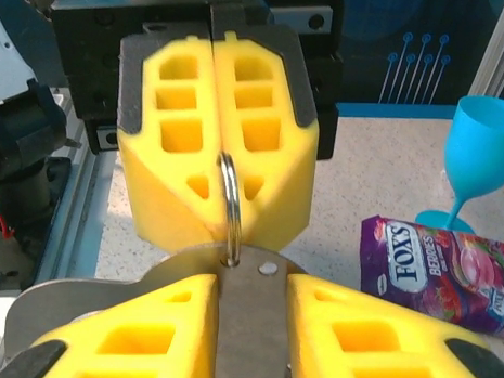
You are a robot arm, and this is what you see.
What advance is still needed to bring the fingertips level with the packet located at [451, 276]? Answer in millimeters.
247 millimeters.
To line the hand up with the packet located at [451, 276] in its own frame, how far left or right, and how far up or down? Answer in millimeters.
201 millimeters to the right and 236 millimeters down.
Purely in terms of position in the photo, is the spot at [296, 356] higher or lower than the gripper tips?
Lower.
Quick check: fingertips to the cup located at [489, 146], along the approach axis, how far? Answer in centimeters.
29.6 centimeters.
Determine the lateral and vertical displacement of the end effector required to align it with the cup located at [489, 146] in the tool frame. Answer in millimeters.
233 millimeters to the right and 116 millimeters down.
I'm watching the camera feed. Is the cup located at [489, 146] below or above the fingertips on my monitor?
Above.
